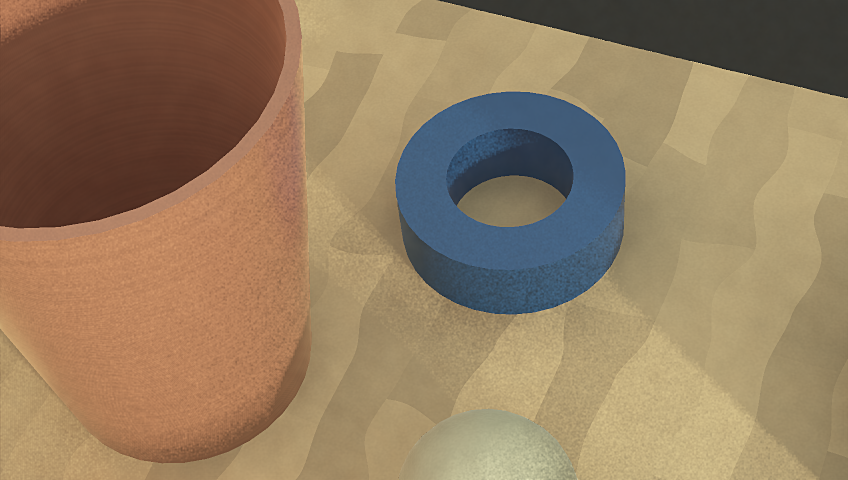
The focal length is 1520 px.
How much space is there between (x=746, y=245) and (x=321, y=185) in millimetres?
113

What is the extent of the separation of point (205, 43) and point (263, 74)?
0.018 m

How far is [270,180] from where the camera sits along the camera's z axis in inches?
11.56

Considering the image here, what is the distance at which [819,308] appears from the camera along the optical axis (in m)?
0.373

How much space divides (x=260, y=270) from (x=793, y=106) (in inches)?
6.82

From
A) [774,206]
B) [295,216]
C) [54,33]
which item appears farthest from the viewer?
[774,206]

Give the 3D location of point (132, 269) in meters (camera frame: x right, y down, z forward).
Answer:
(-0.054, 0.005, 0.283)

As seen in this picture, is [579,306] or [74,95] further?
[579,306]

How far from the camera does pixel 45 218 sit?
36.2 centimetres

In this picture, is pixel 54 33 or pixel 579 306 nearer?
pixel 54 33

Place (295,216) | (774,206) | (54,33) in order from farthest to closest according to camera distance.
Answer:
1. (774,206)
2. (54,33)
3. (295,216)

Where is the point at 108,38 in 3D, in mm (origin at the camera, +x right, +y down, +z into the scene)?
(-71, -46, 343)

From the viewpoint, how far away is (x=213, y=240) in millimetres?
289

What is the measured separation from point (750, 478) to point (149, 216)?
0.156 meters

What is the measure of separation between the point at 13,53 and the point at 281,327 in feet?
0.278

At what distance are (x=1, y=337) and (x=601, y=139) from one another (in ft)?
0.529

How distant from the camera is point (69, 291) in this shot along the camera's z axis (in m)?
0.286

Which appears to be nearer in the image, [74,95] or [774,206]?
[74,95]

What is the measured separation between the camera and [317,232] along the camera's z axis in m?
0.400

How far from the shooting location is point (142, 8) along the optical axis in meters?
0.338

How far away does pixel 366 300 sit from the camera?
38.5 cm

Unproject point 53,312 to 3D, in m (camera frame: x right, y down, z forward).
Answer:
(-0.072, 0.014, 0.295)

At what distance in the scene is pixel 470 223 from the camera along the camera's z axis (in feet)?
1.225
